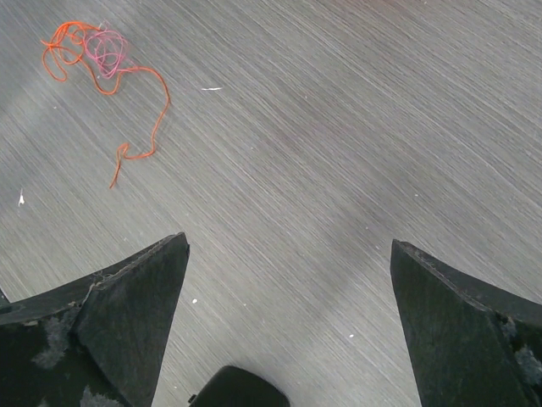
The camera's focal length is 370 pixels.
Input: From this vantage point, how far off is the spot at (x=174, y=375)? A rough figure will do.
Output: 41 centimetres
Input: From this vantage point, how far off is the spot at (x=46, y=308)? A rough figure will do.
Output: 8 centimetres
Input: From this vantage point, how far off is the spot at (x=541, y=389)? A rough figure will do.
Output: 6 centimetres
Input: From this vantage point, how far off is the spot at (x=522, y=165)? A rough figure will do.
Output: 33 centimetres
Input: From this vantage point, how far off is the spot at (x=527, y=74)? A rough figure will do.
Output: 33 centimetres
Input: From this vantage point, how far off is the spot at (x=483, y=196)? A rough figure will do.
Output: 34 centimetres
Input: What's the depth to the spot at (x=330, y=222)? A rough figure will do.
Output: 38 centimetres
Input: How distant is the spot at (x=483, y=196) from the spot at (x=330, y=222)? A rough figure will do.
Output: 15 centimetres
